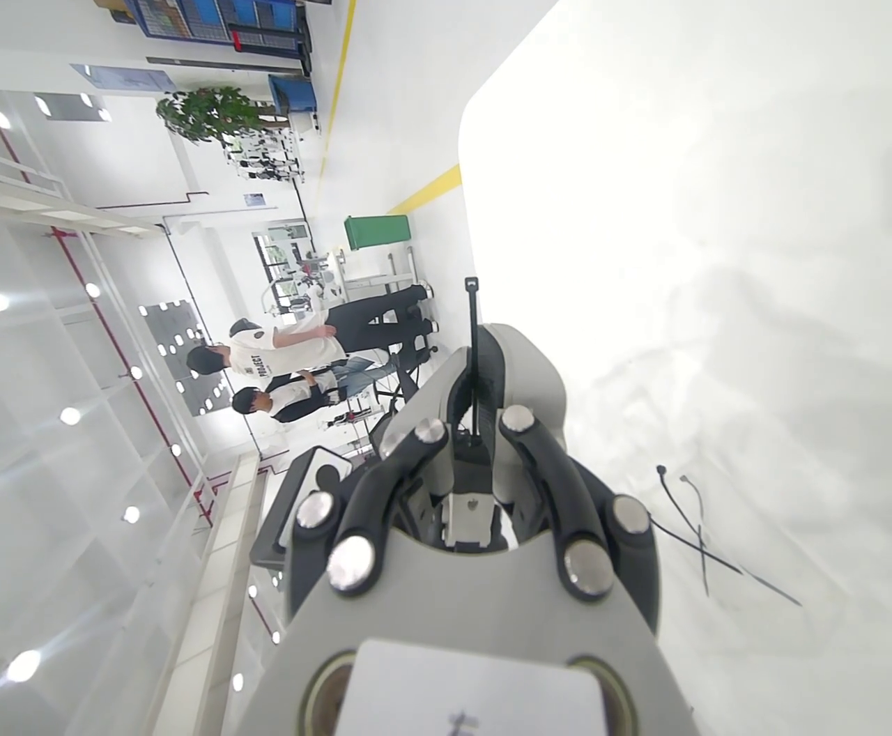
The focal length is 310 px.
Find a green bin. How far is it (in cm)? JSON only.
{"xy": [388, 228], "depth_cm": 245.8}
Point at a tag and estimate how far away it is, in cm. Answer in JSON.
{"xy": [404, 688], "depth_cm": 4.4}
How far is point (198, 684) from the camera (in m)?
3.319
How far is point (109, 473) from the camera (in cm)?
376.7
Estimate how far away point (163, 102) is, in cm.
371.1
